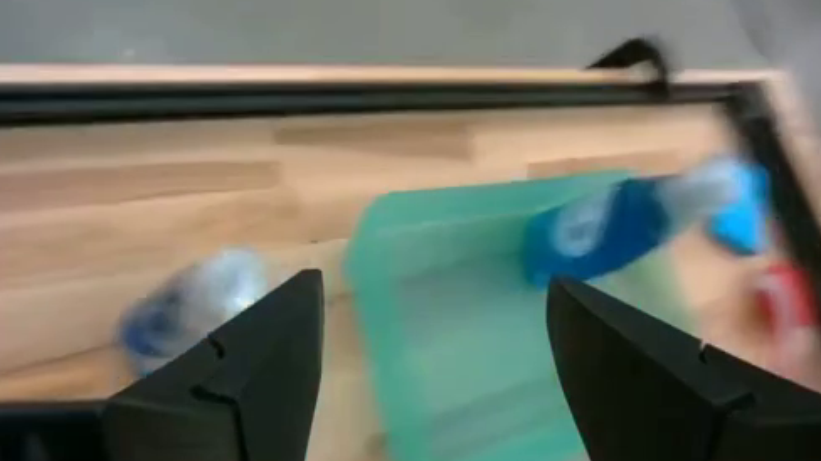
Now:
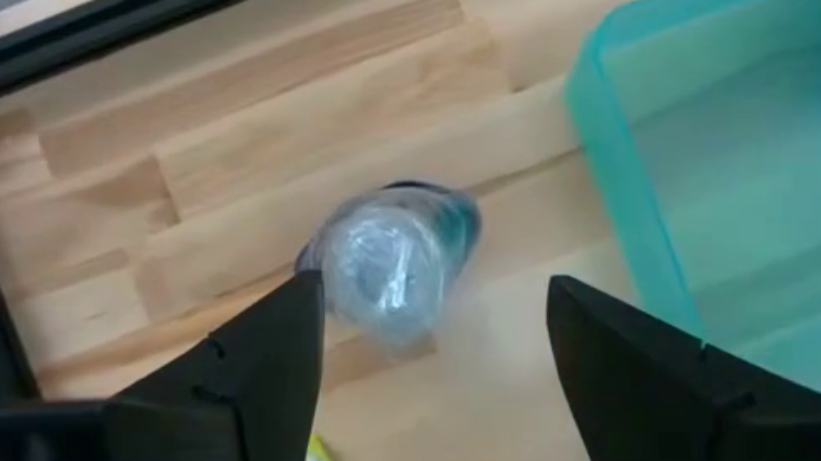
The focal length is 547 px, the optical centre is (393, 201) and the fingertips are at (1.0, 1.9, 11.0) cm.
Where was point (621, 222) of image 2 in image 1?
[376, 354]
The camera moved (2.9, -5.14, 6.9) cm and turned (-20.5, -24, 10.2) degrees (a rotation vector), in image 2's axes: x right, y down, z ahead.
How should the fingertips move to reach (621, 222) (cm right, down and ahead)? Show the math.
Match in image 1: (376, 354)
Lens distortion: small
Without the rotation = (376, 354) rotated by (20.5, 24, -10.2) degrees = (626, 136)
Shift in y = 136 - 222 = -86 px
Pixels from centre = 136 - 201 = -65 px
Depth = (focal length × move down - pixels from centre × move ahead) / shift = (547 × (-5.14) - (-65) × 6.9) / (-86) = (-2811.58 - (-448.5)) / (-86) = -2363.08 / (-86) = 27.5 cm
Right of the camera = (x - centre x) × depth / focal length = (621 - 393) × 27.5 / 547 = 11.5 cm
Down from the camera = (y - centre y) × depth / focal length = (222 - 201) × 27.5 / 547 = 1.1 cm
From the fingertips = (right, down, depth) - fingertips = (11.5, 1.1, 27.5) - (1.0, 1.9, 11.0) = (10.5, -0.8, 16.5) cm
Between the fingers? no
